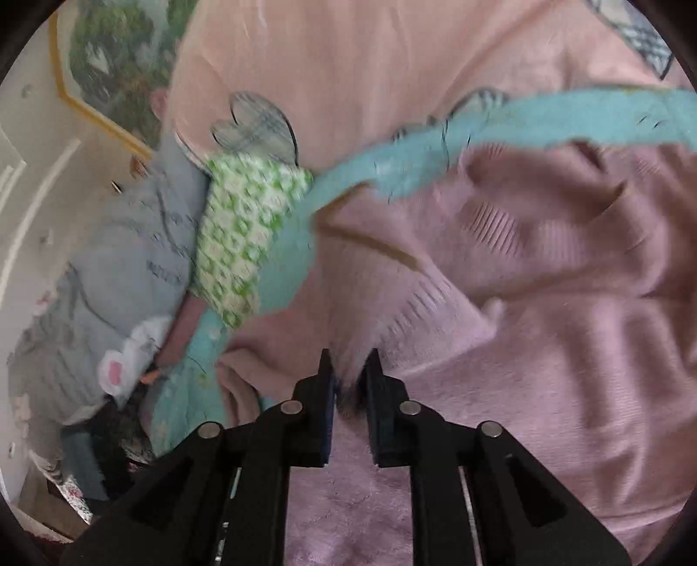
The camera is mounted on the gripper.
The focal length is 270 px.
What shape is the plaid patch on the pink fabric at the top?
Heart
From where this photo was taken, how far away is the sweater seen at (544, 327)? Use inches.
5.2
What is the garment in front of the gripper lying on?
A turquoise sheet
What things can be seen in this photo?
A mauve sweater, a turquoise sheet, pink fabric with plaid patches, a green and white patterned cloth, a grey bundle of fabric, a framed picture and a black gripper.
Need depth of pixel (498, 441) from the camera. Use inches.
2.2
